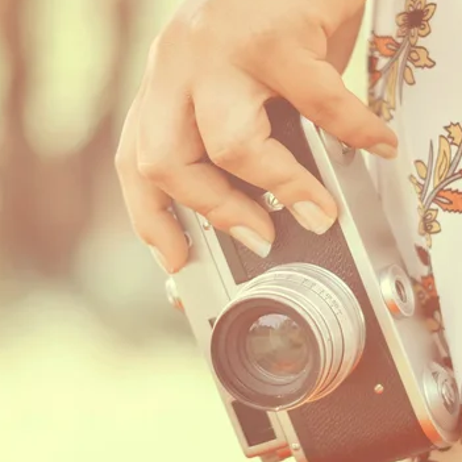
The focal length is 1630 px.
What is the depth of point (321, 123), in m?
0.56
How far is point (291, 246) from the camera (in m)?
0.59
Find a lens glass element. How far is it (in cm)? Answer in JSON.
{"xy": [278, 346], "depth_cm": 57.9}
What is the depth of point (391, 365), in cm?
57.8
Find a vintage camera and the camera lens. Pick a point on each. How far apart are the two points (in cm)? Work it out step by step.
Vintage camera: pixel (317, 327), depth ≈ 55.7 cm
Camera lens: pixel (287, 337), depth ≈ 57.9 cm
Gap across the image ≈ 1.0 cm
Depth gap = 57.9 - 55.7 = 2.2 cm
Total distance = sqrt(gap across the image^2 + depth gap^2) = sqrt(1.0^2 + 2.2^2) = 2.4 cm
